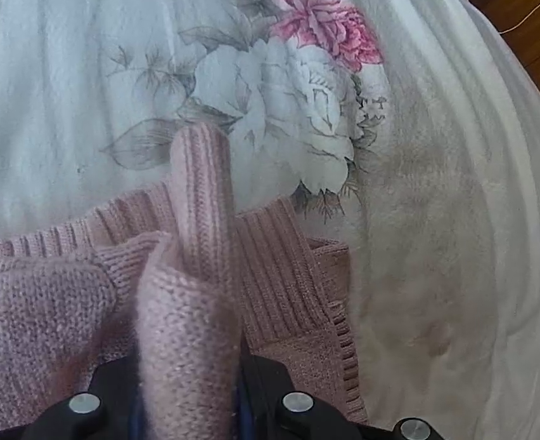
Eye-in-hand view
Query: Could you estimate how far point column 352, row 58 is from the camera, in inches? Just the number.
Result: 12
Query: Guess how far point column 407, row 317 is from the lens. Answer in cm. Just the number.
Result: 28
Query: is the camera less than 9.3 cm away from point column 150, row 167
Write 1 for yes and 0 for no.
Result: 0
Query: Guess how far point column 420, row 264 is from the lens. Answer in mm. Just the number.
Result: 295
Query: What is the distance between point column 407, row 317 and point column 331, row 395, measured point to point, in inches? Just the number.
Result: 4
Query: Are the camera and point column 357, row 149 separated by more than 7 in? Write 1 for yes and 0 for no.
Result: 1
